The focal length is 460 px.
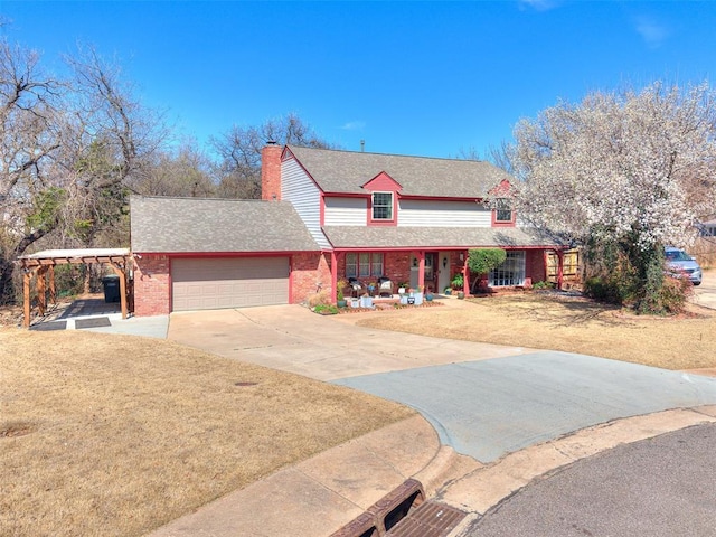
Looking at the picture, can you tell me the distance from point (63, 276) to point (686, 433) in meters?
22.8

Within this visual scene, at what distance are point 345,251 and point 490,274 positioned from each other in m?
8.54

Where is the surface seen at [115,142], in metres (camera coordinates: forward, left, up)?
(21.52, 11.26, 5.85)

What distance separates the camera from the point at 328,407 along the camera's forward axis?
7.05 meters

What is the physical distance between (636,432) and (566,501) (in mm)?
2483

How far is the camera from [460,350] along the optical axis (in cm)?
1122

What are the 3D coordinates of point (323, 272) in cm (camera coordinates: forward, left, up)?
(1900, 140, -16)

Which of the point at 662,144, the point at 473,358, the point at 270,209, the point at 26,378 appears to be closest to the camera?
the point at 26,378

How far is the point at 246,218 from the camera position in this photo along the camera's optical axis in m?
19.6

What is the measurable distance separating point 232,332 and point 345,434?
8088 mm

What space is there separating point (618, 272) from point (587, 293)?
236 centimetres

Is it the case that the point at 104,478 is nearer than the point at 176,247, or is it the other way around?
the point at 104,478

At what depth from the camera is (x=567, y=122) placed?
22078 millimetres

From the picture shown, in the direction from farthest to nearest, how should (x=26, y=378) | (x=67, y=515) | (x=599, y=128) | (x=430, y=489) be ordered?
(x=599, y=128) > (x=26, y=378) > (x=430, y=489) > (x=67, y=515)

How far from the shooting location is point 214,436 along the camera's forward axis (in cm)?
593

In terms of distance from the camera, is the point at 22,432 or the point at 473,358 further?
the point at 473,358

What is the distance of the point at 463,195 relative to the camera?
70.3ft

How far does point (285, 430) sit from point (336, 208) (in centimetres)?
1381

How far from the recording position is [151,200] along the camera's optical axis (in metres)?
18.8

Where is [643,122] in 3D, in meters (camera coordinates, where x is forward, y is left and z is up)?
(14.84, -9.16, 4.68)

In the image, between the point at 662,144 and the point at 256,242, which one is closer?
the point at 662,144

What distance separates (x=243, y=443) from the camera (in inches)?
226

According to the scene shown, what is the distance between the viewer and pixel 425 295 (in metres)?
19.4
